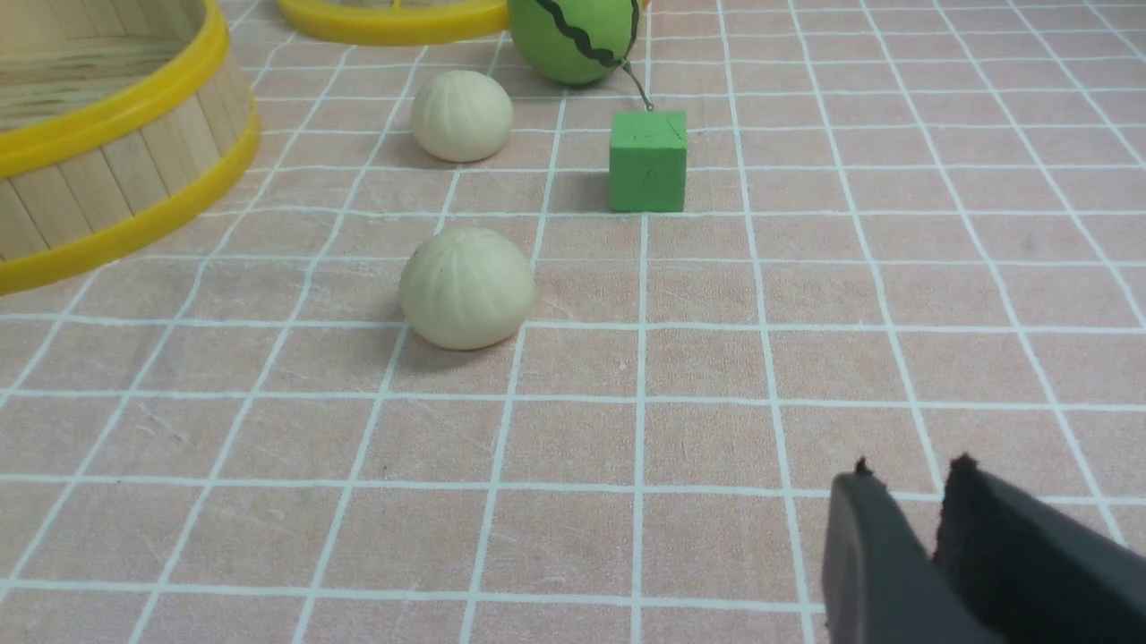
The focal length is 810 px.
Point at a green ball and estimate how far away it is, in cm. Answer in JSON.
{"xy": [575, 34], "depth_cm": 45.0}
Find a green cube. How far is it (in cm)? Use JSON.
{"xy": [650, 132], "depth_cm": 38.6}
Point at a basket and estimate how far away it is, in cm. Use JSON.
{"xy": [129, 119], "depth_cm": 36.7}
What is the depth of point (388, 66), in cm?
53.6
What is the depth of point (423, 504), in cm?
27.7
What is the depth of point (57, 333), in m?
0.353
